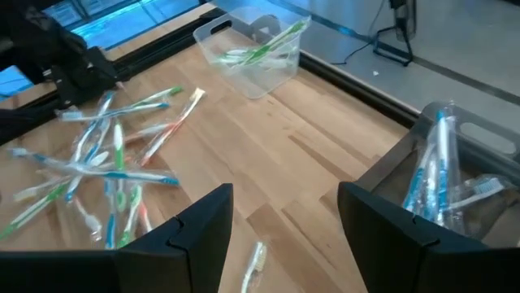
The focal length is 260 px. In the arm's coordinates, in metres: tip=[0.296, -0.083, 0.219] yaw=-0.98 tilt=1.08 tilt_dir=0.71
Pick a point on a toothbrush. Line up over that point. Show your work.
Toothbrush: pixel (258, 256)
Spot straight below the gripper: below the image
Error right in the image ≈ -0.066 m
Error up in the image ≈ 0.047 m
Image right, in the arm's axes = (cos(yaw), sin(yaw)) = (cos(-0.98), sin(-0.98)) = (0.557, -0.830)
Image up, in the arm's axes = (-sin(yaw), cos(yaw)) = (0.830, 0.557)
Move = error right × image right + error up × image up = -0.066 × (0.557, -0.830) + 0.047 × (0.830, 0.557) = (0.002, 0.081) m
Target = tip + move = (0.296, -0.083) + (0.002, 0.081) = (0.298, -0.002) m
Length of the move = √(0.002² + 0.081²) = 0.081 m
Lined up already (within 0.02 m)? 0.081 ≥ 0.02, so no
